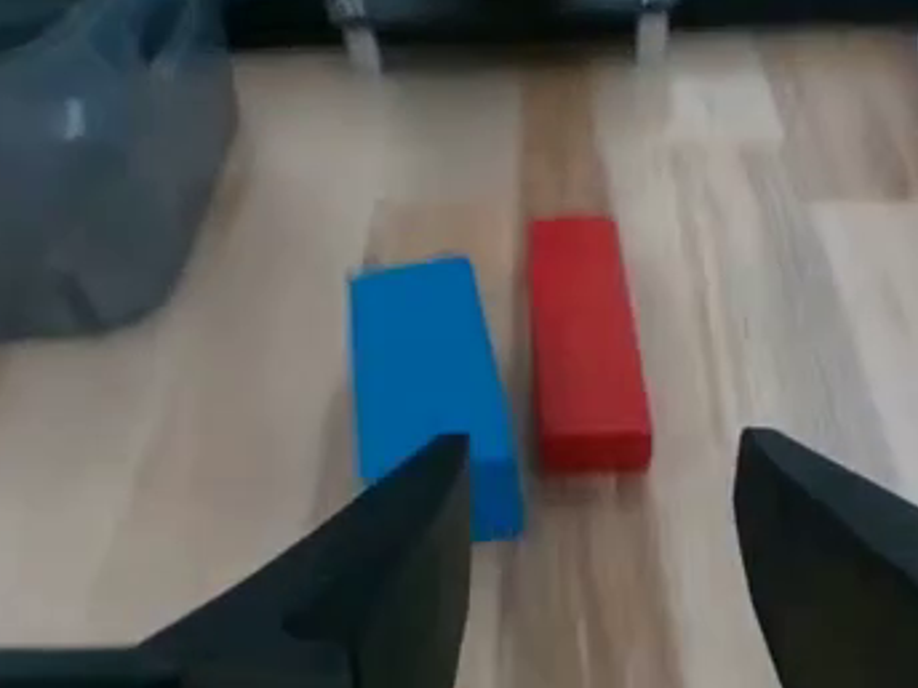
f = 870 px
After turning this image a quarter turn clockwise, is the blue block at [436, 390] above or below the red block at [585, 340]?
above

After rotating the image 360 degrees, is the red block at [585, 340] on the right or left of the blue block at [436, 390]?
right

